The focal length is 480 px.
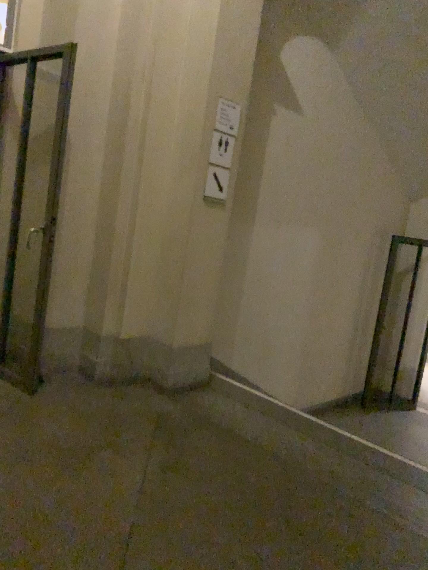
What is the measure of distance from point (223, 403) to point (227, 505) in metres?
1.19

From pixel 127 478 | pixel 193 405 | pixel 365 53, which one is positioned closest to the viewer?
pixel 127 478

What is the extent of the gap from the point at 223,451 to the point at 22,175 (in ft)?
7.38

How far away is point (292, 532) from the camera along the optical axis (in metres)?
1.97

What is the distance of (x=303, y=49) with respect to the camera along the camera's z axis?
13.9ft

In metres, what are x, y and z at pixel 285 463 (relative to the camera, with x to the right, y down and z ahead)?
(0.39, 0.99, 2.56)

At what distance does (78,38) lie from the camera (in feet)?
10.3

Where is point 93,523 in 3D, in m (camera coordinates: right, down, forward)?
(-0.46, 0.93, 1.83)

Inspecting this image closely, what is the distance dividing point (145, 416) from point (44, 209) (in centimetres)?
139

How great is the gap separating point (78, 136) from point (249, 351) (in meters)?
2.44

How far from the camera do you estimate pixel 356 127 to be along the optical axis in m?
5.00

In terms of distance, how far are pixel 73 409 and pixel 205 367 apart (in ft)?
3.50

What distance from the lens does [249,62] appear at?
3.38m

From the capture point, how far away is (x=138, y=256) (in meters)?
3.36

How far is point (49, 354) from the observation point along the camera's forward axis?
3283 millimetres

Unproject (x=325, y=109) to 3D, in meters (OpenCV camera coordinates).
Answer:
(1.09, -1.65, 4.66)

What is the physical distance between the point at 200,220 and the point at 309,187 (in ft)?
5.97

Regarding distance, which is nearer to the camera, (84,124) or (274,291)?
(84,124)

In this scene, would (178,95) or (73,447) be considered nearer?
(73,447)

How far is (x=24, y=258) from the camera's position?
319 centimetres

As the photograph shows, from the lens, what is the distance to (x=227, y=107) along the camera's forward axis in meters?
3.20

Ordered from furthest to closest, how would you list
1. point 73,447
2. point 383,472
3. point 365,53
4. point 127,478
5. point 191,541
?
point 365,53
point 383,472
point 73,447
point 127,478
point 191,541

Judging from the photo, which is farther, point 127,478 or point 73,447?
point 73,447
